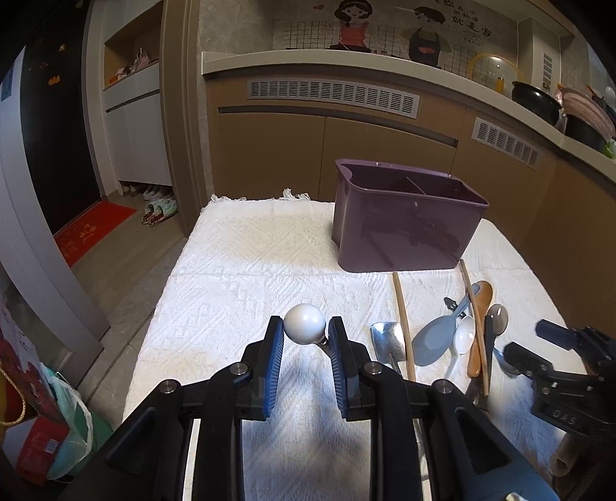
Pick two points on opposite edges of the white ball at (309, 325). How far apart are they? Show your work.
True size ≈ 2.0 cm
Edge pixels: (303, 345), (316, 307)
Apparent size = √((316 - 303)² + (345 - 307)²) = 40 px
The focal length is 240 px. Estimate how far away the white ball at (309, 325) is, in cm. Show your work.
Distance from the camera = focal length × true size / apparent size = 240 × 2.0 / 40 = 12.0 cm
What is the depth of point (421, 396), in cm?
6.5
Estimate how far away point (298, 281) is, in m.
0.26
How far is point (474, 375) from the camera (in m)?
0.17
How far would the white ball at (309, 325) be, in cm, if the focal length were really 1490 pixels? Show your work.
Distance from the camera = focal length × true size / apparent size = 1490 × 2.0 / 40 = 74.5 cm
